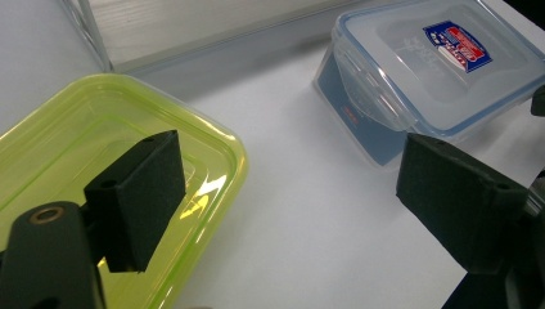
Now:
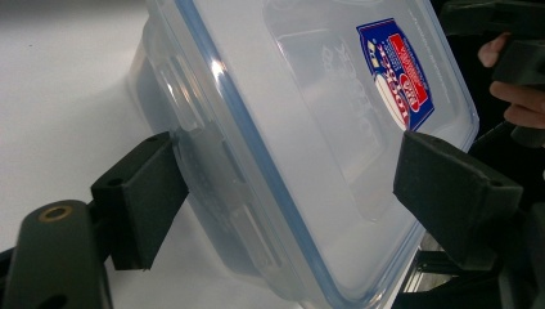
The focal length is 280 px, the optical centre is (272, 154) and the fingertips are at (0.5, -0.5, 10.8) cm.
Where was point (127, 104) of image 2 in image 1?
[314, 93]
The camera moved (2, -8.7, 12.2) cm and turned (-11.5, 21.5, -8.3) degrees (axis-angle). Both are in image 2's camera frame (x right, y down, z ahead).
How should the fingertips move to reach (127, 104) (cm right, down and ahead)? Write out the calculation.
In image 1: (314, 93)
Lens distortion: small
With the camera's turn undone = (314, 93) rotated by (11.5, -21.5, 8.3) degrees = (220, 29)
Disparity in x = 220 − 127 = 93 px
Pixels from centre = 220 − 272 = -52 px
Depth = (focal length × move right − pixels from centre × move ahead) / disparity = (280 × 2 − (-52) × 12.2) / 93 = (560 − (-634.4)) / 93 = 1194.4 / 93 = 12.8 cm
Right of the camera = (x − centre x) × depth / focal length = (127 − 272) × 12.8 / 280 = -6.6 cm
Down from the camera = (y − centre y) × depth / focal length = (104 − 154) × 12.8 / 280 = -2.3 cm
From the fingertips = (right, down, depth) − fingertips = (-6.6, -2.3, 12.8) − (0.5, -0.5, 10.8) = (-7.1, -1.8, 2.0) cm
Would closing now pinch that exact spot? no
